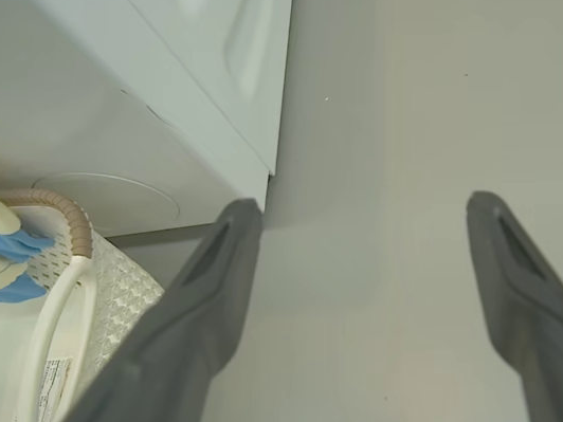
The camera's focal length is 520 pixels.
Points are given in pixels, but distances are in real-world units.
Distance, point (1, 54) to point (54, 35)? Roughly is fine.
Roughly 4 centimeters.

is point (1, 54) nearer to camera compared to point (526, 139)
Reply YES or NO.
YES.

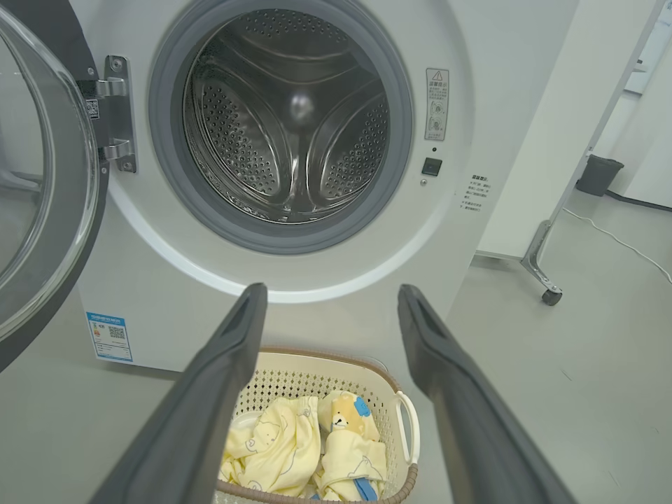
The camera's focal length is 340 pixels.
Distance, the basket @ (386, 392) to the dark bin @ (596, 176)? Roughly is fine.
Roughly 312 centimeters.

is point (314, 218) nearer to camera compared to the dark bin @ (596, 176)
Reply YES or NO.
YES.

